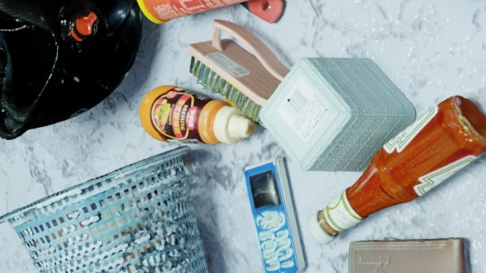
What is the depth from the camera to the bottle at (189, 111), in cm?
94.6
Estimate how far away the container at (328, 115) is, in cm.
80.3
